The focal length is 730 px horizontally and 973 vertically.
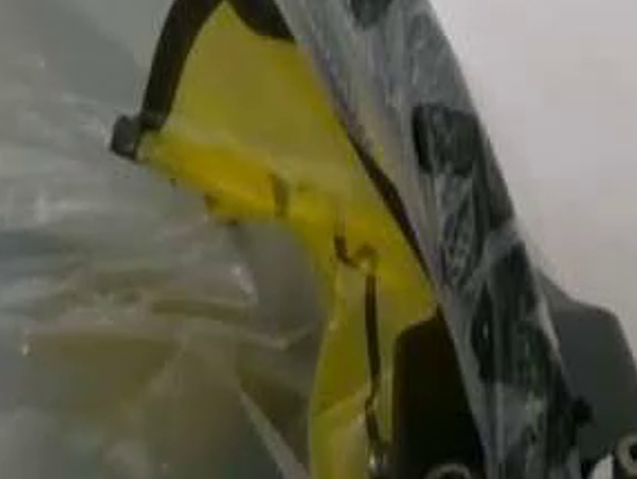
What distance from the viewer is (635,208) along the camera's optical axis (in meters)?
0.37

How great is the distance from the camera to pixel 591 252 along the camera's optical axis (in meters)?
0.38

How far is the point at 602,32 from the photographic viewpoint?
0.36 meters

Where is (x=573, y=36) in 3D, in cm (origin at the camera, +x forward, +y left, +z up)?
(36.6, -13.3, 7.9)

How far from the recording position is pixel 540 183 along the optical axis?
1.249 ft

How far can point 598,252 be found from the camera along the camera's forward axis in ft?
1.25

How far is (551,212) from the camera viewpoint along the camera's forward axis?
0.38 metres

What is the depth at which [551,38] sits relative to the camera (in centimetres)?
36.9

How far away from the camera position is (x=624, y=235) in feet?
1.23

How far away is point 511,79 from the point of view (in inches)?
14.80
